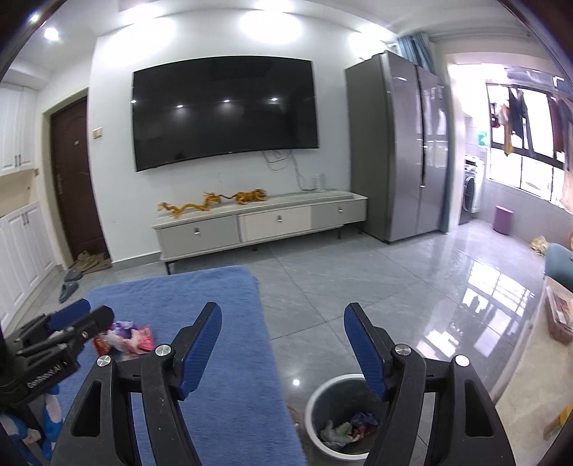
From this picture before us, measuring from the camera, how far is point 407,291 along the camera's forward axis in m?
1.211

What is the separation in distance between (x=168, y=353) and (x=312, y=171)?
2.074m

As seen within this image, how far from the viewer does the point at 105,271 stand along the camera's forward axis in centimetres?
162.7

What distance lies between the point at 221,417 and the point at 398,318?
3.450 feet

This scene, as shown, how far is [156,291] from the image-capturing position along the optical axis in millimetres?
541

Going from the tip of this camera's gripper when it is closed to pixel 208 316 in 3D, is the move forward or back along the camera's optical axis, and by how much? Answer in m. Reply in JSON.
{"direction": "back", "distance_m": 0.037}

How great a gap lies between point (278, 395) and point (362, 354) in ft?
0.889

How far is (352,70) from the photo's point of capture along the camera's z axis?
1.517 m

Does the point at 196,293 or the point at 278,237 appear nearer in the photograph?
the point at 196,293

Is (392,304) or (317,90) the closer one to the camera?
(392,304)

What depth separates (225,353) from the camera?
0.361m

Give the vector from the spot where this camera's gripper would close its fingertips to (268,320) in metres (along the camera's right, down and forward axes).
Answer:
(-0.074, 0.327, 0.973)

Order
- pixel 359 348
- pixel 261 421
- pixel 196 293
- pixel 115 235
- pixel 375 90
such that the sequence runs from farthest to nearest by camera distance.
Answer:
pixel 115 235, pixel 375 90, pixel 196 293, pixel 261 421, pixel 359 348

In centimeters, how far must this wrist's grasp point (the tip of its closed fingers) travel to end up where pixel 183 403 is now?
29.1

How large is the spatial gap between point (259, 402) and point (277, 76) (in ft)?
6.754

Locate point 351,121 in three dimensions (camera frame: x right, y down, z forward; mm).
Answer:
(681, -1277, 1838)

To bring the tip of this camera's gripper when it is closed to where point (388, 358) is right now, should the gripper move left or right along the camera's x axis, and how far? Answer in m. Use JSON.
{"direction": "right", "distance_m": 0.039}

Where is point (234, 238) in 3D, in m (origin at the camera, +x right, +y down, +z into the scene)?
(-0.371, -0.086, 1.654)

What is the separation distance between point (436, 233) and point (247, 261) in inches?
81.54

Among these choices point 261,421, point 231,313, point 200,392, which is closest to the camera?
point 261,421

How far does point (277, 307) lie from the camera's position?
1.194m

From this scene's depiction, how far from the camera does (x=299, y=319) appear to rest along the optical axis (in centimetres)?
109.7

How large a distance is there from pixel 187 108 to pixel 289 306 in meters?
1.615

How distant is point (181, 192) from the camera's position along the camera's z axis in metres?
1.620

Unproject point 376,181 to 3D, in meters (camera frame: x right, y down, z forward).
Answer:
(0.837, -0.616, 1.773)

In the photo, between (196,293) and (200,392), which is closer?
(200,392)

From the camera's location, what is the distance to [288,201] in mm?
1736
